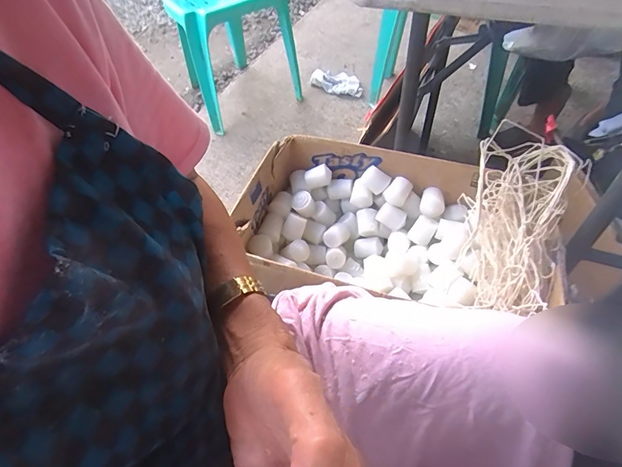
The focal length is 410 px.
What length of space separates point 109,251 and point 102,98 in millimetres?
77

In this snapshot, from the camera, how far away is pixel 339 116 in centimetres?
161.0

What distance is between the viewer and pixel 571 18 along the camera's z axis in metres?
0.50

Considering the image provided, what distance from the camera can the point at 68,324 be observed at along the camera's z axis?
0.14 m

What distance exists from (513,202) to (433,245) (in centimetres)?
13.7

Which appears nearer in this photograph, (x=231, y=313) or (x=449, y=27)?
(x=231, y=313)

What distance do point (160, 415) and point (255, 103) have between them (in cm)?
171.2

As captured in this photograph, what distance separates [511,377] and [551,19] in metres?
0.44

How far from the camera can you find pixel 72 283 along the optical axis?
0.446ft

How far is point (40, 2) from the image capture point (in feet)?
0.51

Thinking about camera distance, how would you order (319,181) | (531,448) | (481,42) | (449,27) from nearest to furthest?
1. (531,448)
2. (319,181)
3. (481,42)
4. (449,27)

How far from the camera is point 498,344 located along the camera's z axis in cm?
32.3

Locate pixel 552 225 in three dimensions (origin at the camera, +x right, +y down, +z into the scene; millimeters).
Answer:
(324, -11, 581)

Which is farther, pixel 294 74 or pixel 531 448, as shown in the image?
pixel 294 74

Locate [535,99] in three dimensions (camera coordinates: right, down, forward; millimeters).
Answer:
(691, -417, 1327)

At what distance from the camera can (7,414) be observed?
137 mm

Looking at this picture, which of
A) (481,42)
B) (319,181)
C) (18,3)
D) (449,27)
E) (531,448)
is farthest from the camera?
(449,27)

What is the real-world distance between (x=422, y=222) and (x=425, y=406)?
0.42 meters

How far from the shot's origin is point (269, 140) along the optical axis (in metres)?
1.55

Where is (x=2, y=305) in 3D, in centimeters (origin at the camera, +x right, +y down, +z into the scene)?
(-10.6, 2.5, 13.2)

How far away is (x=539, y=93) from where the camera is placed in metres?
1.31

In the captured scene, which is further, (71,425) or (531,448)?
(531,448)

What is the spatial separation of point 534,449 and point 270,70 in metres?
1.83
